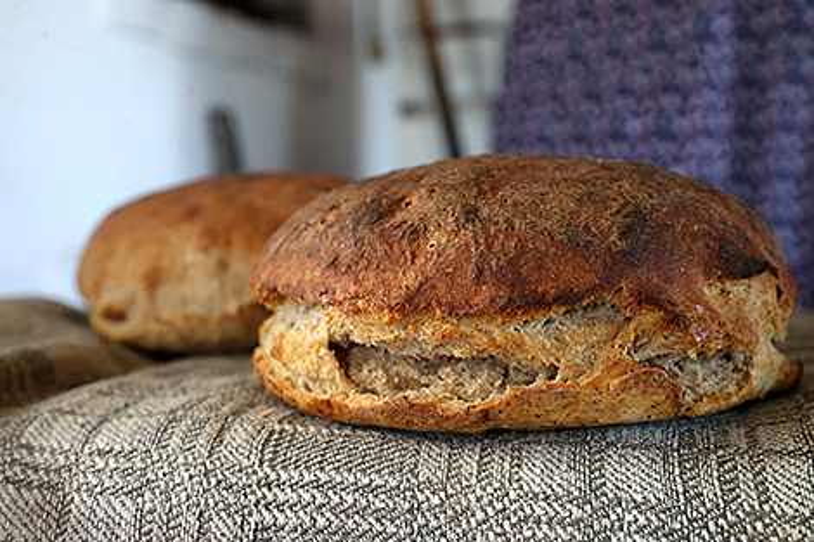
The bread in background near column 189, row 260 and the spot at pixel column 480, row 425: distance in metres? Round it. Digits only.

0.30

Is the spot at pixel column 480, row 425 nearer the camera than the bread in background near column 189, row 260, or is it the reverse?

spot at pixel column 480, row 425

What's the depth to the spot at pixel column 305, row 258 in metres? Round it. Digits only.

0.55

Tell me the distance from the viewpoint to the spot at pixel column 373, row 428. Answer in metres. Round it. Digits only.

0.55

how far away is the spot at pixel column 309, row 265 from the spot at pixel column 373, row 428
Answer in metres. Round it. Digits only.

0.09

